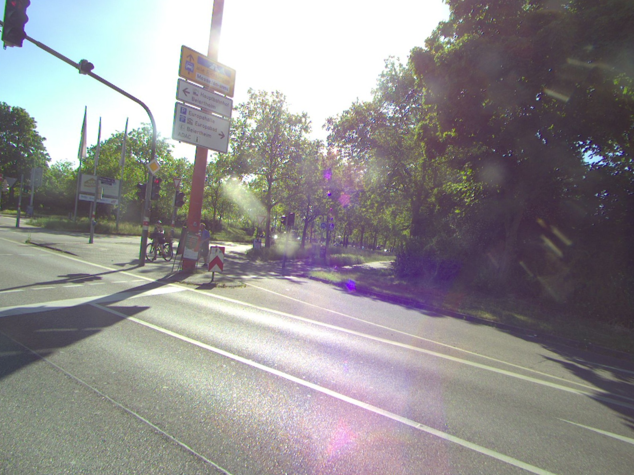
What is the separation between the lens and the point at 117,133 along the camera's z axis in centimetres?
4040

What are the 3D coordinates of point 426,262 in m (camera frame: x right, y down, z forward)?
(4.75, 1.03, 16.65)

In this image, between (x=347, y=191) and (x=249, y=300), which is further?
(x=347, y=191)

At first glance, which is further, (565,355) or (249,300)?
(249,300)

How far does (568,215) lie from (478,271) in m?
4.38

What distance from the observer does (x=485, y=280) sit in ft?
45.0

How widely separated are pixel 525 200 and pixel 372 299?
5665 mm

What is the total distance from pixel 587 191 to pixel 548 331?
6.76 meters

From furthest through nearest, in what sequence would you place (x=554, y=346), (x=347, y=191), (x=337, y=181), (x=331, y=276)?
1. (x=337, y=181)
2. (x=347, y=191)
3. (x=331, y=276)
4. (x=554, y=346)

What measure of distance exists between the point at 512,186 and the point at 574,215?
5453mm

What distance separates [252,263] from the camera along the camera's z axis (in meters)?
23.8

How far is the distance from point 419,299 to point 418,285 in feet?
9.22

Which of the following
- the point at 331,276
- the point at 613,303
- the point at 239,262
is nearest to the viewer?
the point at 613,303

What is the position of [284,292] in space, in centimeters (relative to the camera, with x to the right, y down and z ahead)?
(-98, 164, 1203)

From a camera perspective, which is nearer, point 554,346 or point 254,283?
point 554,346

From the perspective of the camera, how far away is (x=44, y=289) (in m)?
7.89

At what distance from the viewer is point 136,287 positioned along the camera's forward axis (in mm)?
9717

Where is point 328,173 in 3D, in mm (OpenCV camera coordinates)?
(1035, -5260, 33322)

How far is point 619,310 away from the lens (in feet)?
34.3

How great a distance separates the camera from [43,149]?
5731 cm

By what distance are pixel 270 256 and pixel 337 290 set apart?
41.4ft

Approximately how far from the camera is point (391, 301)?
13224 millimetres

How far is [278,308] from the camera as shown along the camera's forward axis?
9.02 metres
